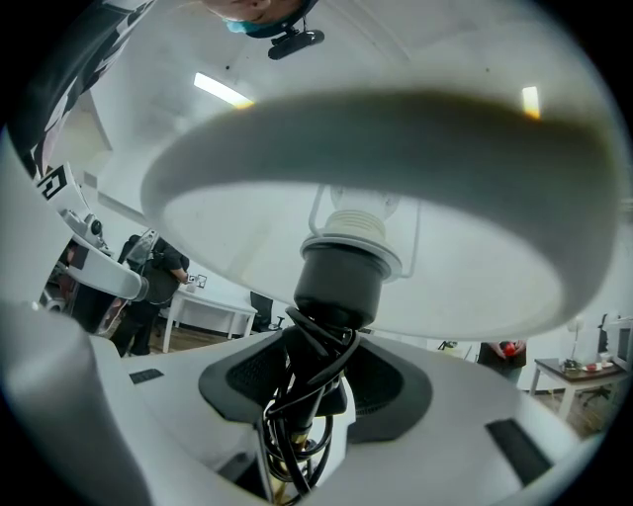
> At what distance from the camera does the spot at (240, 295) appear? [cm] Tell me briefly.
Depth: 234 centimetres.
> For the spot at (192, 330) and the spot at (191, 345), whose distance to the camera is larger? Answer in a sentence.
That's the spot at (192, 330).
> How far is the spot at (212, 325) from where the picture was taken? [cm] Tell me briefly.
Depth: 199 centimetres.
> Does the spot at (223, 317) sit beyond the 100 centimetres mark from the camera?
Yes.
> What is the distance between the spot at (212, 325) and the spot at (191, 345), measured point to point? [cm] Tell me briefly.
About 56 centimetres, straight-line.
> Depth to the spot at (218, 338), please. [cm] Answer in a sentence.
I'd say 193 centimetres.
